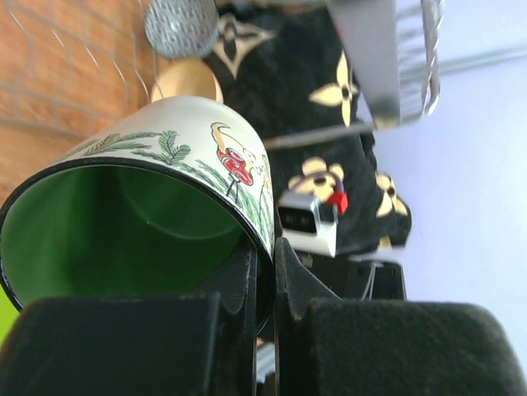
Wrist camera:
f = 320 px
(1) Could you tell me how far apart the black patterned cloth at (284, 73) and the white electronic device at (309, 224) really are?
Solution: 37.4 centimeters
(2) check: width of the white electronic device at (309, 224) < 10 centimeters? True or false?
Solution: True
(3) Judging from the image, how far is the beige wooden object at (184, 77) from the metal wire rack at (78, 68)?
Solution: 13.6 centimeters
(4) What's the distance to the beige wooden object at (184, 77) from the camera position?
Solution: 47.2 centimeters
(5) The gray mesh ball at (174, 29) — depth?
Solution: 48.2 centimeters
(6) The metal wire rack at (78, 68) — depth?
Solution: 40.1 centimeters
